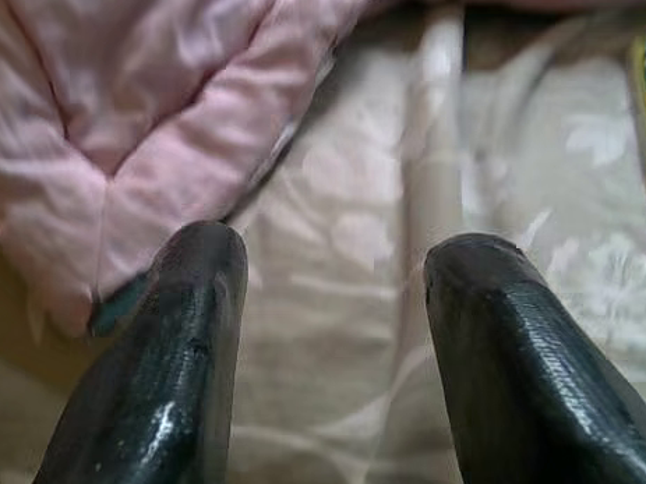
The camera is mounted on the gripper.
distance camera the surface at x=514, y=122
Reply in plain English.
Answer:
The surface at x=514, y=122 lies at roughly 30.8 centimetres from the camera.
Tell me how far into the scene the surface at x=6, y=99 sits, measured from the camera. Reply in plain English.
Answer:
Along the camera's viewing axis, the surface at x=6, y=99 is 21.2 centimetres out.
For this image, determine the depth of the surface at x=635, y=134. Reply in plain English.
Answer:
The camera sees the surface at x=635, y=134 at a depth of 30.5 centimetres.
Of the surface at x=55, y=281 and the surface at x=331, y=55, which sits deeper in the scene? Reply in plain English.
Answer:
Out of the surface at x=55, y=281 and the surface at x=331, y=55, the one further from the camera is the surface at x=331, y=55.
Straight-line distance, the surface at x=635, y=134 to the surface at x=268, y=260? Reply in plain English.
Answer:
From the surface at x=635, y=134 to the surface at x=268, y=260 it is 21.1 centimetres.
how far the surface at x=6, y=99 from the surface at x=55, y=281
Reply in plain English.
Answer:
The vector from the surface at x=6, y=99 to the surface at x=55, y=281 has a length of 7.4 centimetres.
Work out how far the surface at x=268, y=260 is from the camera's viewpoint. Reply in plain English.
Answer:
Relative to the camera, the surface at x=268, y=260 sits at a depth of 24.8 centimetres.
